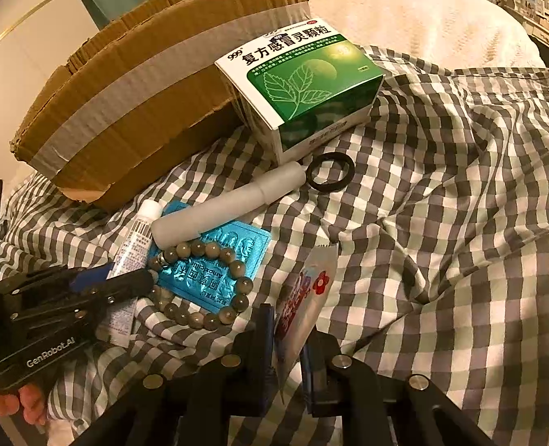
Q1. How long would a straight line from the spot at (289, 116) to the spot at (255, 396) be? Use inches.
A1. 5.6 in

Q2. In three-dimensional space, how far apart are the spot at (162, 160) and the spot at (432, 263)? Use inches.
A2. 9.2 in

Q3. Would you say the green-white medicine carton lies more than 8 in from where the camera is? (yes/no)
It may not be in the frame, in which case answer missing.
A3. no

